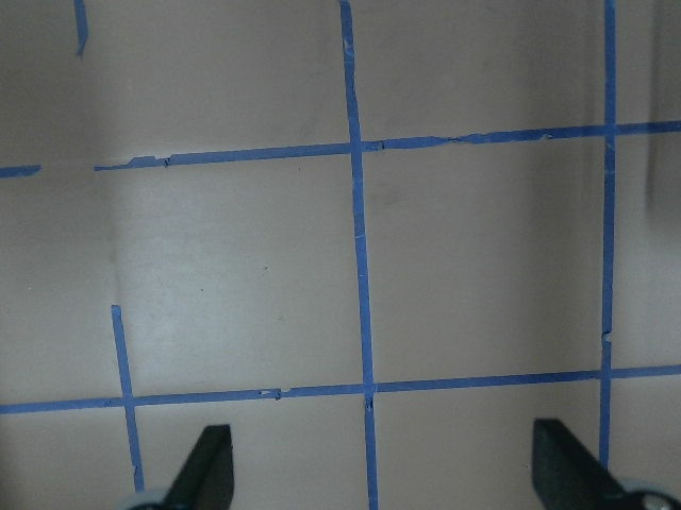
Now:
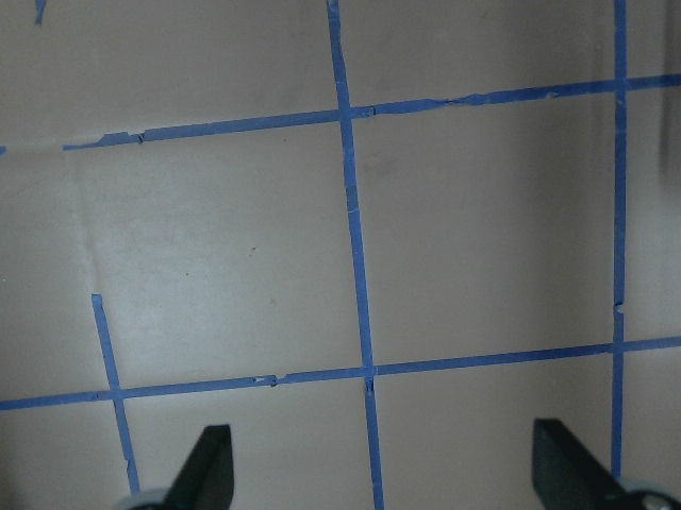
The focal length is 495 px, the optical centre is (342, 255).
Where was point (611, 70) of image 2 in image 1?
[601, 116]
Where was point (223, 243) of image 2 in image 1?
[238, 262]
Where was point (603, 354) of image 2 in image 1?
[592, 380]
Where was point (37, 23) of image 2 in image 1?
[78, 55]
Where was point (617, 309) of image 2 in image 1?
[605, 338]
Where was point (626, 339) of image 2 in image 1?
[613, 366]
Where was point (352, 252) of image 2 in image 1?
[358, 274]
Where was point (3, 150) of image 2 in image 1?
[38, 168]
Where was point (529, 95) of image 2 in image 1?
[525, 136]
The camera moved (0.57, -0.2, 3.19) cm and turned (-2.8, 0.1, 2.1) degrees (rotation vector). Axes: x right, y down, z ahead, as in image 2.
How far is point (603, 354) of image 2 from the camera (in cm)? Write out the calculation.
In image 1: (592, 380)
Lens distortion: small
Corrected for the turn = (592, 380) rotated by (2.8, -0.1, -2.1) degrees = (592, 345)
Disparity in x = 592 − 603 = -11 px
Pixels from centre = 592 − 342 = 250 px
Depth = (focal length × move right − pixels from centre × move ahead) / disparity = (495 × 0.57 − 250 × 3.19) / (-11) = (282.15 − 797.5) / (-11) = -515.35 / (-11) = 46.9 cm
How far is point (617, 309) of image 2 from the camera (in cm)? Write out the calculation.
In image 1: (605, 338)
Lens distortion: small
Corrected for the turn = (605, 338) rotated by (2.8, -0.1, -2.1) degrees = (605, 304)
Disparity in x = 605 − 617 = -12 px
Pixels from centre = 605 − 342 = 263 px
Depth = (focal length × move right − pixels from centre × move ahead) / disparity = (495 × 0.57 − 263 × 3.19) / (-12) = (282.15 − 838.97) / (-12) = -556.82 / (-12) = 46.4 cm
